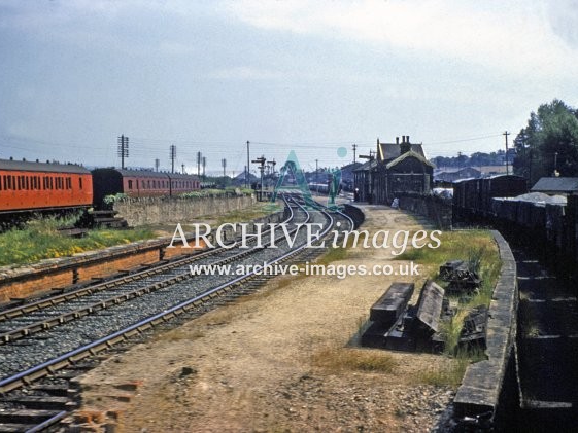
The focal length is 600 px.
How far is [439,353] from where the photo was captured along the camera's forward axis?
306 inches

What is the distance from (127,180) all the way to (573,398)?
1174 inches

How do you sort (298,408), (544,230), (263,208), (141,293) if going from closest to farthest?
(298,408), (141,293), (544,230), (263,208)

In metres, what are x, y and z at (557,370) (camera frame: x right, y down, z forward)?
(3.86, 2.22, 8.51)

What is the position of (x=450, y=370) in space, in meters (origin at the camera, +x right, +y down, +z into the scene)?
(1.89, 1.81, 6.97)

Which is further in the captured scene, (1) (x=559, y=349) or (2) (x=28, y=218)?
(2) (x=28, y=218)

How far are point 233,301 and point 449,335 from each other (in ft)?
18.7

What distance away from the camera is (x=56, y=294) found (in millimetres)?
13161

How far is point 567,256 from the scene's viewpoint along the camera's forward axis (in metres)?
13.2

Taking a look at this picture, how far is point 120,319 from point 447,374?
6.35 meters

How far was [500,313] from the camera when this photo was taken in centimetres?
870

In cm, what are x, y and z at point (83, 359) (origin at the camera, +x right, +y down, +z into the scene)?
(-282, 197, 830)

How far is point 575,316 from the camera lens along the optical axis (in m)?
11.2

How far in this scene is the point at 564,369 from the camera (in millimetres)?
8504

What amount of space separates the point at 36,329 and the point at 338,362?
17.5ft

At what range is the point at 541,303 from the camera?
12365 millimetres

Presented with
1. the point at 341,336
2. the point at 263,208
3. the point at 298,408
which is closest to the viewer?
the point at 298,408

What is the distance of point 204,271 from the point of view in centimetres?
1717

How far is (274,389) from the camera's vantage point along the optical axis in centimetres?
649

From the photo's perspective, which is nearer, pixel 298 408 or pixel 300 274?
pixel 298 408

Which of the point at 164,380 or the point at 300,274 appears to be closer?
the point at 164,380

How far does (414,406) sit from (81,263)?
1201cm

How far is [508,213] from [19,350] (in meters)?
17.8
